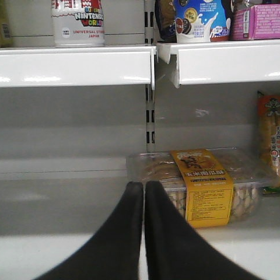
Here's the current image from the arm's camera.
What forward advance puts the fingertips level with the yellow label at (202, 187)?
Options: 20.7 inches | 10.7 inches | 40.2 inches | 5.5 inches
10.7 inches
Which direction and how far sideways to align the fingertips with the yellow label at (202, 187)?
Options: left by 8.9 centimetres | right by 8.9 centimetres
right by 8.9 centimetres
